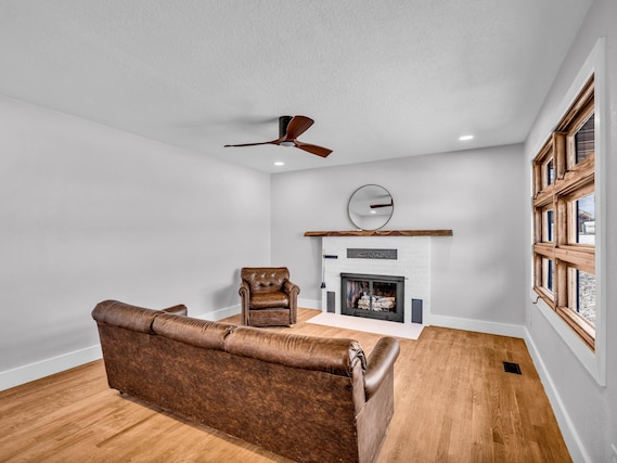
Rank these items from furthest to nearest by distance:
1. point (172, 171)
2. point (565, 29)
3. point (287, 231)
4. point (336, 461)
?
point (287, 231), point (172, 171), point (565, 29), point (336, 461)

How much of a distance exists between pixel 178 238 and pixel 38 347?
1.95 meters

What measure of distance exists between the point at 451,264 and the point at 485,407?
2486mm

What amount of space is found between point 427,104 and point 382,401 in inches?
103

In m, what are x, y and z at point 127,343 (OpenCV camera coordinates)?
(-1.42, 0.87, 2.39)

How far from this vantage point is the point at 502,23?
6.27 ft

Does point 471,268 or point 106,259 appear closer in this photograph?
point 106,259

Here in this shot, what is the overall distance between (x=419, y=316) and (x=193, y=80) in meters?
4.32

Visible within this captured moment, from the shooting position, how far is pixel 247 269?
17.0 feet

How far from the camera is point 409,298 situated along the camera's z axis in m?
4.91

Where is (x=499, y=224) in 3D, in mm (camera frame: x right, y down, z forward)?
(2646, -92, 4470)

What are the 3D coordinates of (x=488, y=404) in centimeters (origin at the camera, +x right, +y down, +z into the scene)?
(146, 141, 261)

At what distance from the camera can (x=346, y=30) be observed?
76.7 inches

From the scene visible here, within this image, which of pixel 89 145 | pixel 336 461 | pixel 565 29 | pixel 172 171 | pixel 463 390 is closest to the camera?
pixel 336 461

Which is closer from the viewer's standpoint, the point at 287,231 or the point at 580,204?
the point at 580,204

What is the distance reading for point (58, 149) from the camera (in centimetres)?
312

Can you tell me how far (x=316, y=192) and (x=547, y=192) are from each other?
11.9ft

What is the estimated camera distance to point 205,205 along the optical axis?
4846 mm

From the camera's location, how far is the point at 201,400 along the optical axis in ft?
6.90

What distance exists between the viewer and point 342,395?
1581 mm

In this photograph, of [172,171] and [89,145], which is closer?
[89,145]

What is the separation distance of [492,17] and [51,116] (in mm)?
3871

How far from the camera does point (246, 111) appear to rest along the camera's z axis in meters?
3.14
